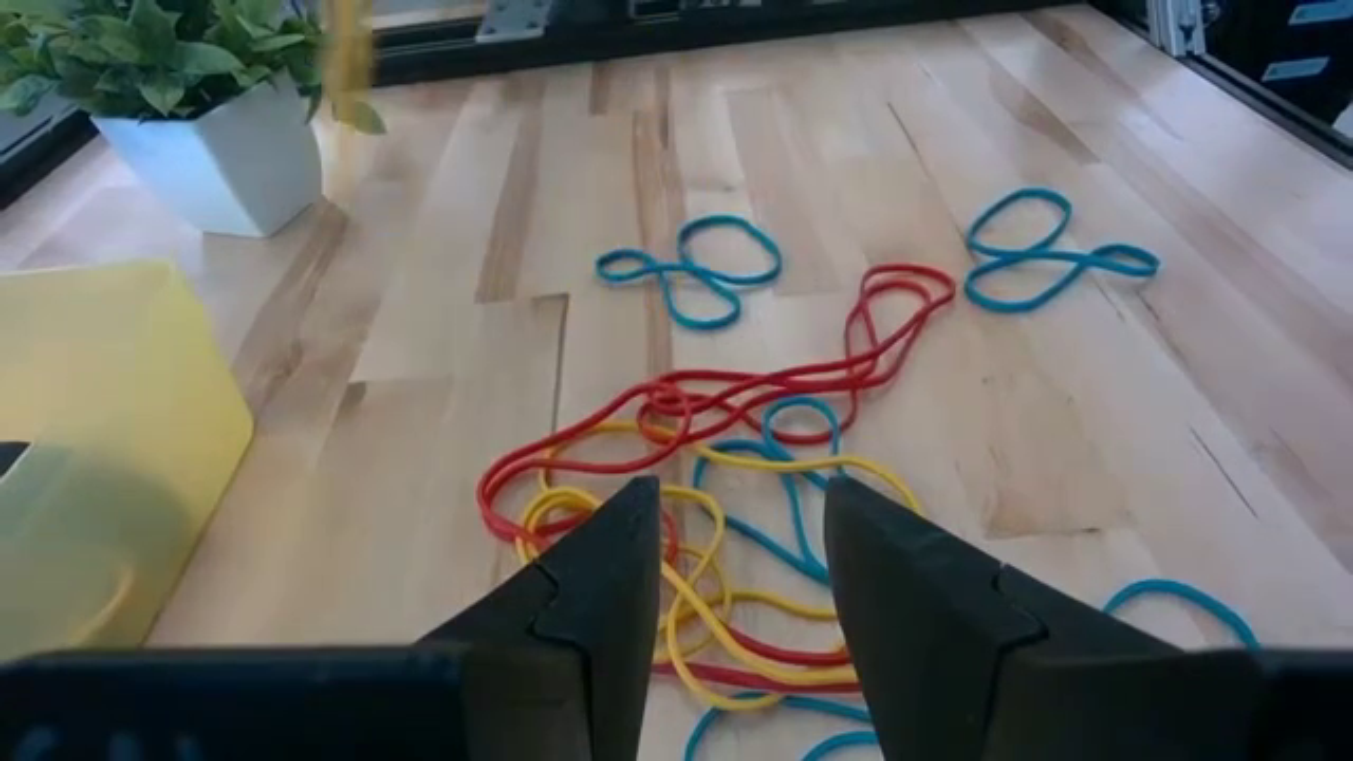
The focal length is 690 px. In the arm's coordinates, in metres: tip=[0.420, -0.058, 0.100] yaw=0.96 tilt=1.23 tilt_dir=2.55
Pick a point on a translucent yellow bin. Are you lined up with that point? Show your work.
Translucent yellow bin: pixel (123, 409)
Going straight down, the gripper lands at: (749, 740)
Offset right in the picture ≈ -0.172 m
Offset up in the picture ≈ 0.073 m
Picture right, in the arm's axes = (cos(yaw), sin(yaw)) = (cos(0.96), sin(0.96)) = (0.574, 0.819)
Picture up, in the arm's axes = (-sin(yaw), cos(yaw)) = (-0.819, 0.574)
Move = offset right · picture right + offset up · picture up = -0.172 · (0.574, 0.819) + 0.073 · (-0.819, 0.574) = (-0.159, -0.099) m
Goal = tip + move = (0.420, -0.058) + (-0.159, -0.099) = (0.261, -0.157) m
Length of the move = √((-0.159)² + (-0.099)²) = 0.187 m
Lined up (within 0.02 m)? 0.187 ≥ 0.02, so no
